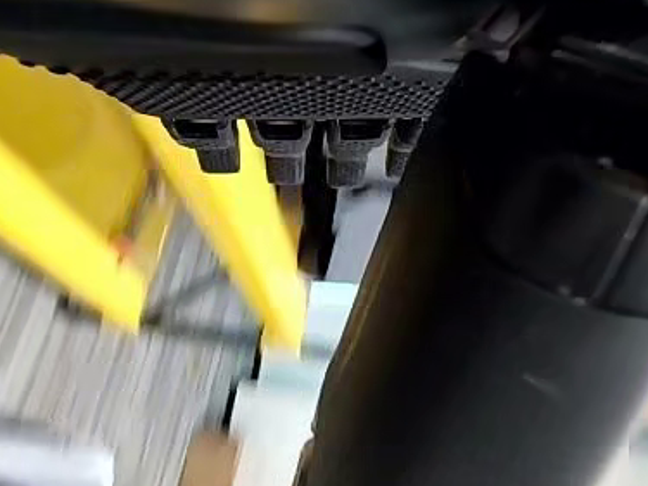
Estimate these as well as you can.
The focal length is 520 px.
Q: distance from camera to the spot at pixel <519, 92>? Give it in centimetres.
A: 5.4
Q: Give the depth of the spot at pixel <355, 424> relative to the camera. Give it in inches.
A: 3.0
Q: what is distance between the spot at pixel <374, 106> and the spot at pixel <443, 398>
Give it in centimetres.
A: 4.5
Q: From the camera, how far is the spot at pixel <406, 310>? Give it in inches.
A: 2.6
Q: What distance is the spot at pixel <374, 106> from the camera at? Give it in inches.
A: 3.3
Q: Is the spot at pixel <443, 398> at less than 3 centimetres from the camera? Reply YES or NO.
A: NO
